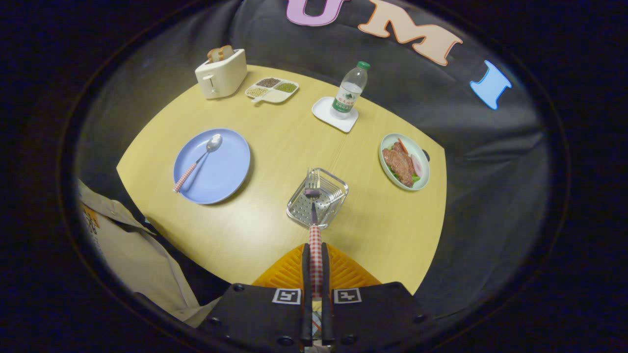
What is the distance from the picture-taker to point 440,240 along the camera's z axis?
1.312 ft

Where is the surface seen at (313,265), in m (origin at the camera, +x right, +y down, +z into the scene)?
(-0.004, 0.075, 0.112)

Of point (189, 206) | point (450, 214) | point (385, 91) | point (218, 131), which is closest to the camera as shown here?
point (189, 206)

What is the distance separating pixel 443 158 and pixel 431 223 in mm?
341

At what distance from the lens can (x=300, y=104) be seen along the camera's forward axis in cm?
46.1

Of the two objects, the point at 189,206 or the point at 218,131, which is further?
the point at 218,131

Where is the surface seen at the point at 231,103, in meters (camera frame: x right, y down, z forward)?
(-0.286, -0.303, 0.412)

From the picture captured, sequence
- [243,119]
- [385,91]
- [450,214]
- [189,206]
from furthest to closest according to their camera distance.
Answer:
[385,91]
[450,214]
[243,119]
[189,206]

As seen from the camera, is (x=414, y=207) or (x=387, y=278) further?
(x=414, y=207)

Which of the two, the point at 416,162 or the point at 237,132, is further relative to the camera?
the point at 416,162

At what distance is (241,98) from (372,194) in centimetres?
54.1

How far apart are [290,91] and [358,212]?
0.485 m

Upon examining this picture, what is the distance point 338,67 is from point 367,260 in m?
0.801

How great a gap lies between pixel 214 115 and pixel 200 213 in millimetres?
340

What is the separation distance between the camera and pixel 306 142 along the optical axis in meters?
0.411

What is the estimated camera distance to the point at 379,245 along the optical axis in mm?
353

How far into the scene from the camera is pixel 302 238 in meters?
0.330

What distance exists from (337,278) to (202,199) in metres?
0.344

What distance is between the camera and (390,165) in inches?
16.17

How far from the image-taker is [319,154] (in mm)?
407

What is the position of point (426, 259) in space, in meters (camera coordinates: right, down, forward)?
(0.334, 0.271, 0.359)

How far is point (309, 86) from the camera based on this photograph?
50.8cm

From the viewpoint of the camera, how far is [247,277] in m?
0.276
